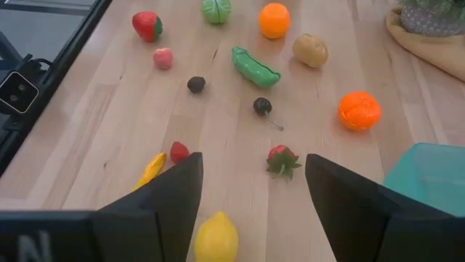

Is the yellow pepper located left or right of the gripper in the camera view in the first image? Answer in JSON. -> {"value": "left"}
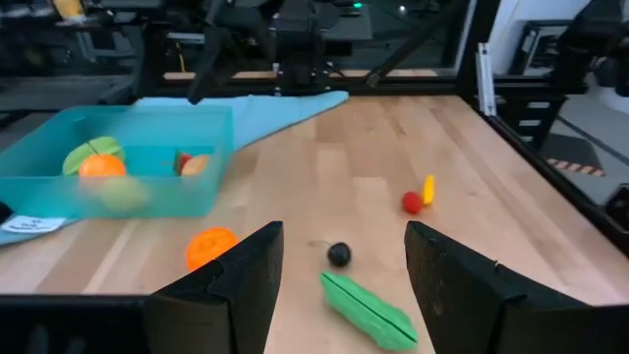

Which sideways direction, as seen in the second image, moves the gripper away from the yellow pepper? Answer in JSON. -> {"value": "left"}
